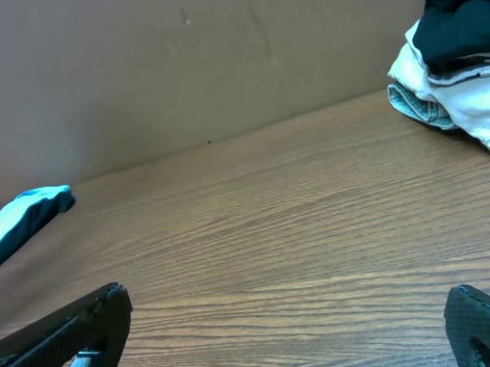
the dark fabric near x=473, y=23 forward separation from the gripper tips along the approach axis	10.6 inches
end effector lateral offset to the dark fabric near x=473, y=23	6.7 inches to the right
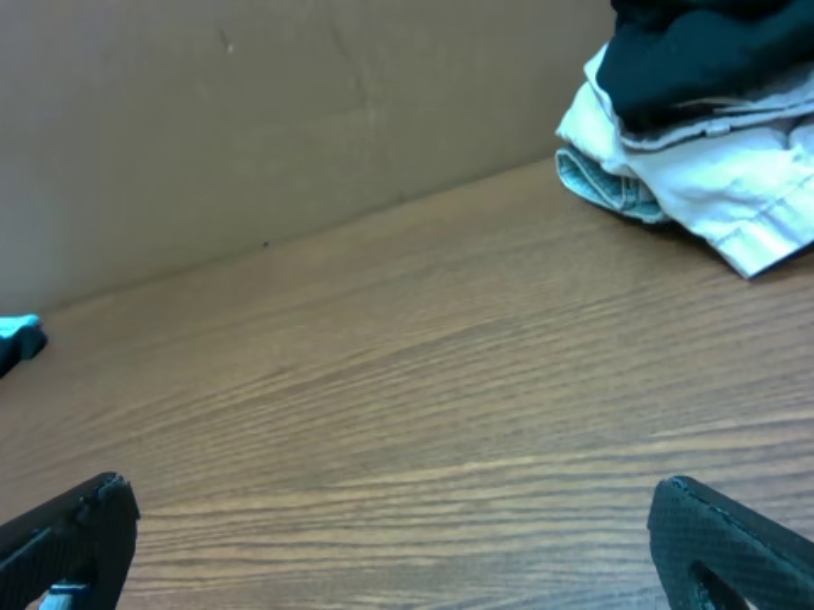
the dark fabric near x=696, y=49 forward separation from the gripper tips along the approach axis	10.6 inches
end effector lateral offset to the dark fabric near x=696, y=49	6.7 inches to the right
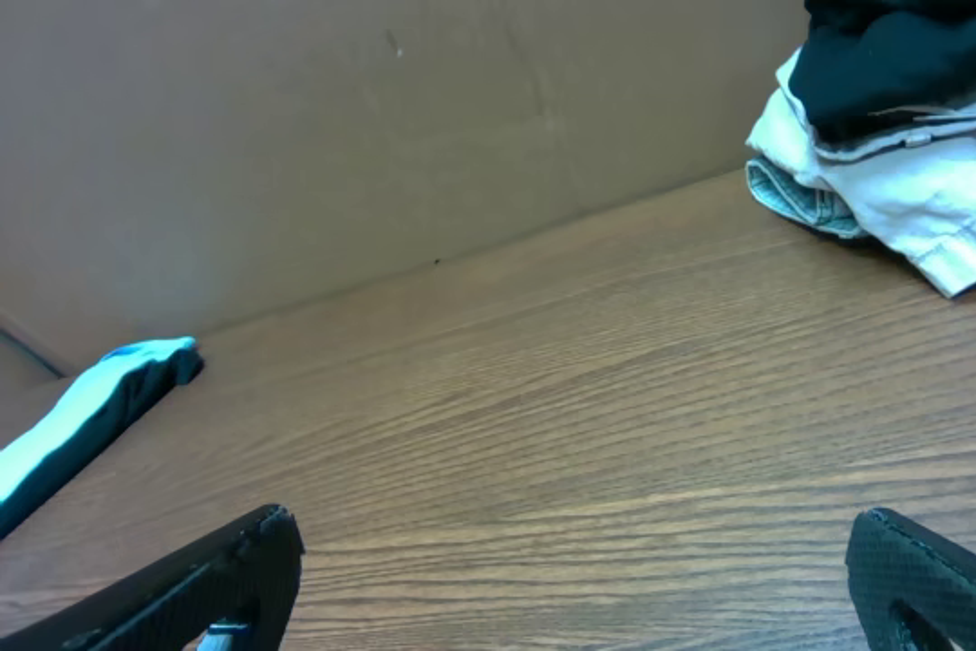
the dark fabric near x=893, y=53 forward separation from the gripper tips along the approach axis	10.7 inches
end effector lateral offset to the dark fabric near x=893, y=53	6.7 inches to the right
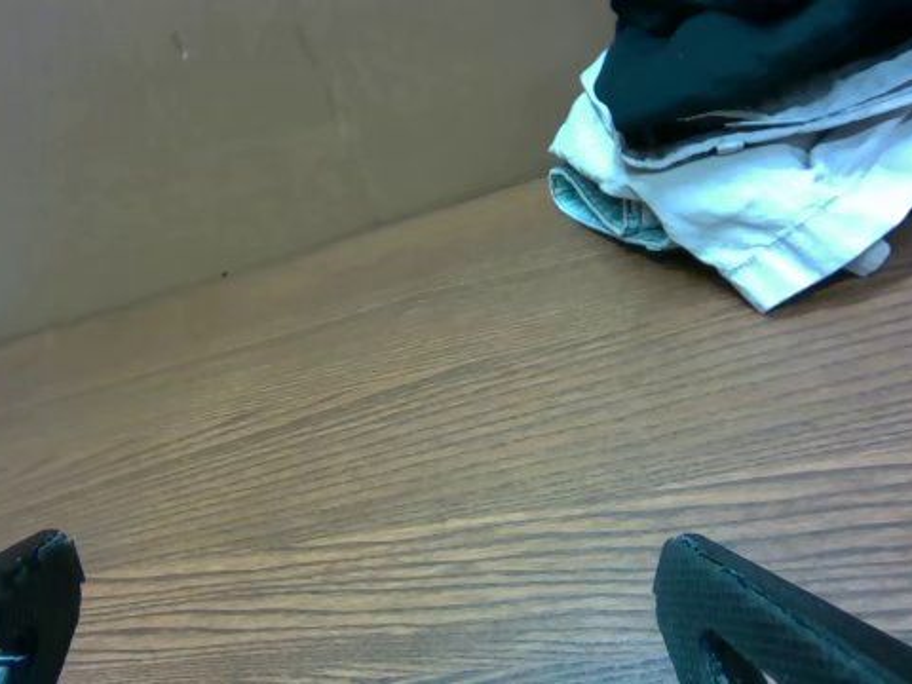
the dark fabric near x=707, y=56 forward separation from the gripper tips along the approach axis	10.7 inches
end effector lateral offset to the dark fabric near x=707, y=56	6.7 inches to the right
